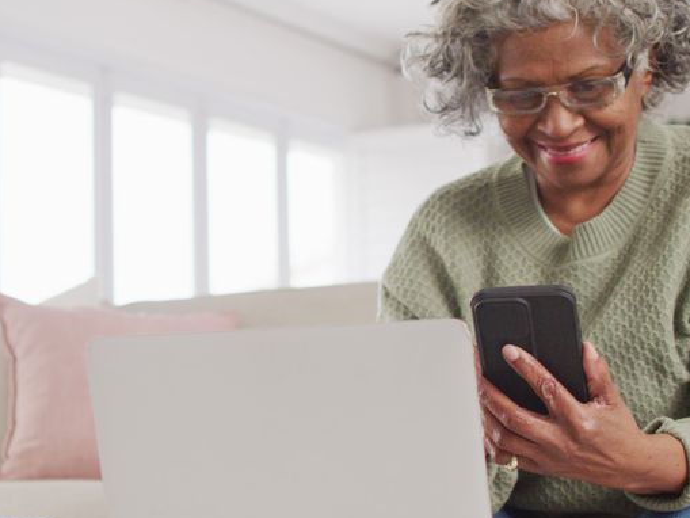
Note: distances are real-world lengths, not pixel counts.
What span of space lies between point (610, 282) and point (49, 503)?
1.04m

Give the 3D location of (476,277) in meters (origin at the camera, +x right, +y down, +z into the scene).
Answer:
(0.15, 0.02, 1.67)

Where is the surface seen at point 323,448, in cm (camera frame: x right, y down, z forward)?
(-2, 13, 100)

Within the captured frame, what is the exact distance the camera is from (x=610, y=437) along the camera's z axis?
50.4 inches

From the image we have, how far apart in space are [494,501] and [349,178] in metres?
7.02

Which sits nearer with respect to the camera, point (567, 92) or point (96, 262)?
point (567, 92)

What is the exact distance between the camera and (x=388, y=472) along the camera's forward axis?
3.25ft

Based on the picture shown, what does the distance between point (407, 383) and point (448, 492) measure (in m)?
0.08

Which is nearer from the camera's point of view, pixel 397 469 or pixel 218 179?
pixel 397 469

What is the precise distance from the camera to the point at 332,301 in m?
2.68

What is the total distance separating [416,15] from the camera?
7.69m

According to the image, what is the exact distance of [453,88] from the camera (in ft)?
5.76

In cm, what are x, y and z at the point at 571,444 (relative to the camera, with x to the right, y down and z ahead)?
(20, 17, 129)

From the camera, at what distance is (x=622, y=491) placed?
1.49m

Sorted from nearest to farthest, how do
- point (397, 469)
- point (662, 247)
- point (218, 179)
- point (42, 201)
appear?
point (397, 469) → point (662, 247) → point (42, 201) → point (218, 179)

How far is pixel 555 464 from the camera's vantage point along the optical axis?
4.35 feet

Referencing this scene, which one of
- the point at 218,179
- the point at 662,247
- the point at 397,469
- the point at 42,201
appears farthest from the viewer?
the point at 218,179

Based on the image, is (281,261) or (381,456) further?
(281,261)

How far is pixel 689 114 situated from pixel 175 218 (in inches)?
156

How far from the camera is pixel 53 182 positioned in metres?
6.27

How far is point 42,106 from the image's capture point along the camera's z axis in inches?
247

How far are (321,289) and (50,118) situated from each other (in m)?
3.87

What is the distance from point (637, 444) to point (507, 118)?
47 centimetres
